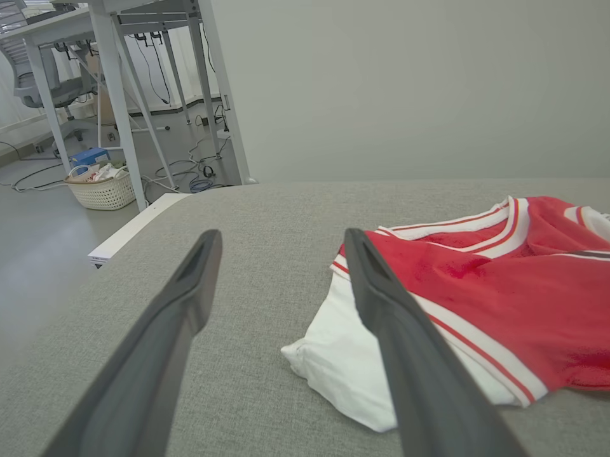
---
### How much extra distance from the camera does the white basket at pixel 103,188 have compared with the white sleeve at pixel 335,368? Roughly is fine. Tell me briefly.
Close to 1038mm.

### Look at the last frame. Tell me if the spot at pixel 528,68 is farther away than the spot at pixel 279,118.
no

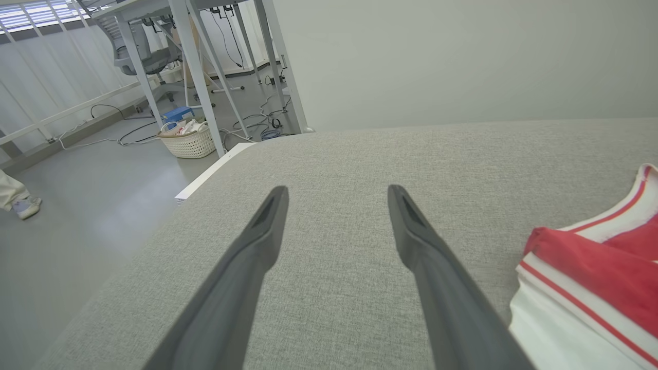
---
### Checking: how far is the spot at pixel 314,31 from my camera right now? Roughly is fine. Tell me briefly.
594mm.

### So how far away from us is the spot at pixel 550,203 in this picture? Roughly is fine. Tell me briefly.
Looks like 216mm.

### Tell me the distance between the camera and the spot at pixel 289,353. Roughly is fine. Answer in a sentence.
The depth is 172mm.

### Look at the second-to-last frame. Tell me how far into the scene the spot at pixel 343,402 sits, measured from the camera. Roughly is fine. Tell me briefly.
198mm or so.

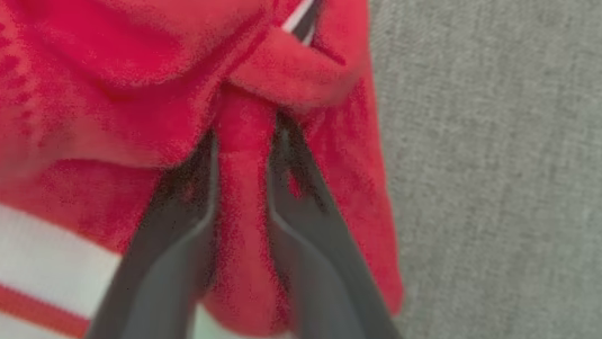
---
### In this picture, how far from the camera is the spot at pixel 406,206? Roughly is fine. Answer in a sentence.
That's 122mm.

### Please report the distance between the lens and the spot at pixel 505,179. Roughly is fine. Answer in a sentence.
That's 128mm.

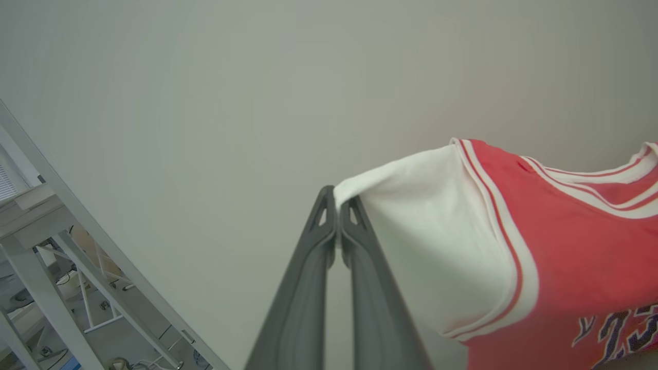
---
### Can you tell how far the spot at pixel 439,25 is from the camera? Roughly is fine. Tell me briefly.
About 293mm from the camera.

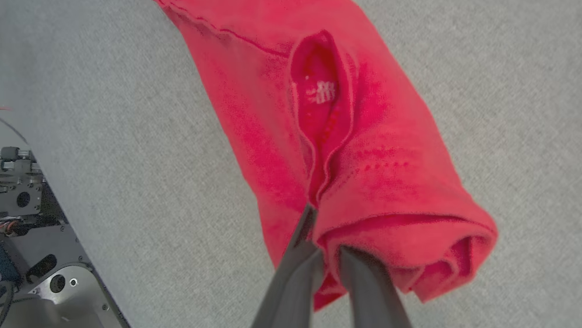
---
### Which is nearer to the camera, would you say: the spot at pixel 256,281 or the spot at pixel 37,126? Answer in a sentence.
The spot at pixel 256,281 is closer.

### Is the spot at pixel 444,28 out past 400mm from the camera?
no

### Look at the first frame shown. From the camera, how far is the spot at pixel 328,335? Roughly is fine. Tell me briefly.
Maybe 229mm.

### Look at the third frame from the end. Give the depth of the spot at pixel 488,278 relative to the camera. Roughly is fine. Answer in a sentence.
That's 127mm.

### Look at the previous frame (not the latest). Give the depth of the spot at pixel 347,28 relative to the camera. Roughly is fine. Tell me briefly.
Close to 289mm.

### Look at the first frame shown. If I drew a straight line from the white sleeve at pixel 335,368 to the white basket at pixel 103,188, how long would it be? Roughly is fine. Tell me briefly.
1395mm

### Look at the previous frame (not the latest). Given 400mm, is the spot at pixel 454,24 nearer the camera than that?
yes

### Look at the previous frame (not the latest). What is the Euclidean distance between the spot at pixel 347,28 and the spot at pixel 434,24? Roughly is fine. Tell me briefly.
Roughly 103mm in a straight line.

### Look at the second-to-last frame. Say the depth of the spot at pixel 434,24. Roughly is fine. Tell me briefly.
Close to 292mm.

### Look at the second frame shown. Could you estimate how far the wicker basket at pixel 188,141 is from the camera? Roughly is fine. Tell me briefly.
Approximately 1302mm.

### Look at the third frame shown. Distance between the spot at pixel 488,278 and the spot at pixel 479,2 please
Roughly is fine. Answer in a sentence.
I'd say 61mm.

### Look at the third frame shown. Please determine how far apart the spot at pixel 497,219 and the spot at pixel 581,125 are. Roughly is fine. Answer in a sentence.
That's roughly 30mm.

